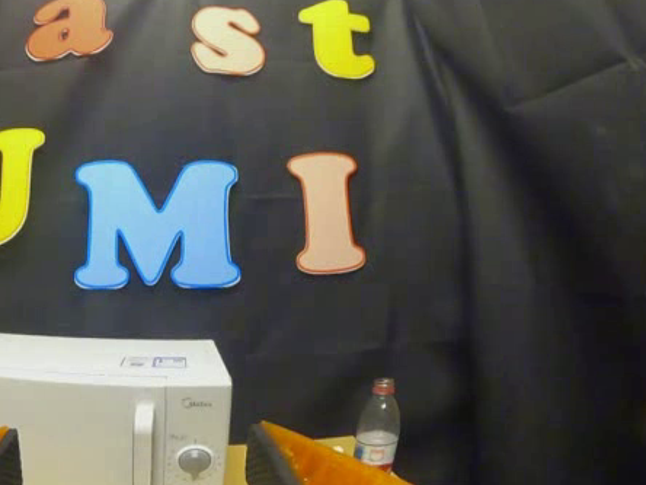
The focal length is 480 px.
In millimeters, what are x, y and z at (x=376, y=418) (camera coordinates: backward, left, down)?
(-590, -86, 257)

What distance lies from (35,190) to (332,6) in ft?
3.166

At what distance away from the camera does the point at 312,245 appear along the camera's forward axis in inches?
39.83

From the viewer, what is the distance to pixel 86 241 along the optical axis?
871 mm

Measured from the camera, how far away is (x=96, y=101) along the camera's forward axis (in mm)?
929

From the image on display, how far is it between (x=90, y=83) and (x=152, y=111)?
6.66 inches

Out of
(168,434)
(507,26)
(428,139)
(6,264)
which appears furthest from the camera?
(428,139)

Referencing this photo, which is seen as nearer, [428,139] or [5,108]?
[5,108]

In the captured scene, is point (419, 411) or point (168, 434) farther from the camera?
point (419, 411)

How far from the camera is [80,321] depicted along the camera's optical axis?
2.764 feet

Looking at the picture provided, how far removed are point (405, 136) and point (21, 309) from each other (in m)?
0.972

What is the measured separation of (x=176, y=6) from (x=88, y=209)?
2.157 feet

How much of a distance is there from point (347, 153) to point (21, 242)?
75.5cm

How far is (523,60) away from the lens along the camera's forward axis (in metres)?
0.882

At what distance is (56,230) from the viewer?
0.855 metres

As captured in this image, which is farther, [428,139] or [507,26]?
[428,139]

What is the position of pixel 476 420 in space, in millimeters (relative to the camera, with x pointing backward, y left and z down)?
(-886, -346, 395)

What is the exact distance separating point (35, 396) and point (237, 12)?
3.662 feet

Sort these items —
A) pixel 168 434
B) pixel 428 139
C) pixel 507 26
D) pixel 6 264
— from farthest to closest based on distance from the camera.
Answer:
pixel 428 139 → pixel 507 26 → pixel 6 264 → pixel 168 434

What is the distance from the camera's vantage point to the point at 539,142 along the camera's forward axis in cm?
86.4

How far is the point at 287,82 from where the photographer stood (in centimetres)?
108.8

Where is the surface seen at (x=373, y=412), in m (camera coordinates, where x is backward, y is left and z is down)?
(-0.596, -0.081, 0.250)

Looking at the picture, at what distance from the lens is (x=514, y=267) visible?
0.906 meters
